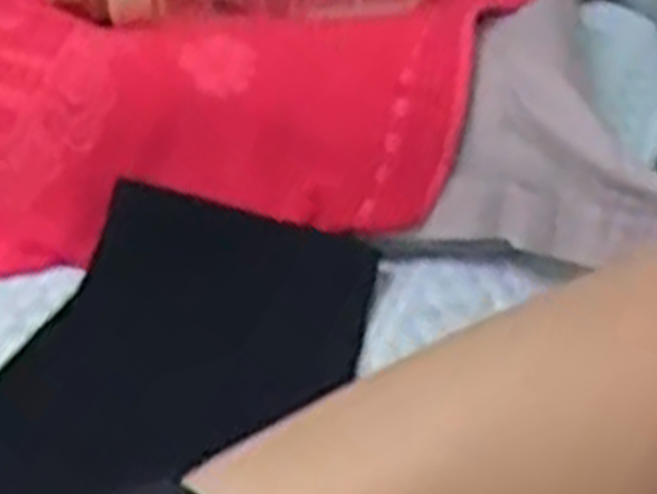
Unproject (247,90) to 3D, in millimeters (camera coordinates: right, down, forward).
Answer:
(-43, -84, 732)

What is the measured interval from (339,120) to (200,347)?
0.142 meters

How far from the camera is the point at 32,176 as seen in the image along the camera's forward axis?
75.7 centimetres

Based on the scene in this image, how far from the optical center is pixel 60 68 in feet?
2.450

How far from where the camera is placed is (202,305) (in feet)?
2.377

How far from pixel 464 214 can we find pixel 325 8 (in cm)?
16.2

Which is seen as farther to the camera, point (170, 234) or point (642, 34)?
point (642, 34)

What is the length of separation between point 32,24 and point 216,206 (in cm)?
15.0

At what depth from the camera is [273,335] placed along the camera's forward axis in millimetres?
730

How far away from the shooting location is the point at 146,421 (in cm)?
69.1

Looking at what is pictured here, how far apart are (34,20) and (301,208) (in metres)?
0.189

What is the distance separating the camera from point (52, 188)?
75.8 cm

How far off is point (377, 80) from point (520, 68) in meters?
0.077

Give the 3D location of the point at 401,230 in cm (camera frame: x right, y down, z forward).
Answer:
(4.0, -0.9, 74.9)

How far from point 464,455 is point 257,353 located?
413 millimetres

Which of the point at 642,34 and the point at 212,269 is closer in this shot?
the point at 212,269

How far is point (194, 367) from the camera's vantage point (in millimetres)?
709

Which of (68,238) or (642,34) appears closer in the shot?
(68,238)

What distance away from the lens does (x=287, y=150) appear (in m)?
0.737

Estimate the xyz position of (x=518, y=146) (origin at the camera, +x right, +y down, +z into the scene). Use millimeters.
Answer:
(101, -53, 726)

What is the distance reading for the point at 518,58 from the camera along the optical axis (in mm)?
725
